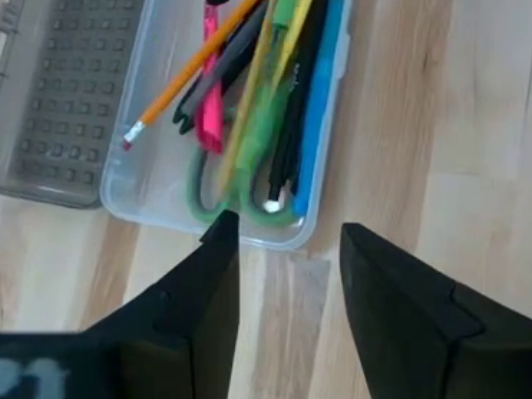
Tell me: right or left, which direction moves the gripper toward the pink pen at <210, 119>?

left

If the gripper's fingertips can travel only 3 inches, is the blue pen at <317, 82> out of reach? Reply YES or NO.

YES

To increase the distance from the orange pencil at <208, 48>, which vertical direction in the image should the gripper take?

down

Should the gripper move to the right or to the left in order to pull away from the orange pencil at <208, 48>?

right

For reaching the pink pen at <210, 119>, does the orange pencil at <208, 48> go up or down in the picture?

down

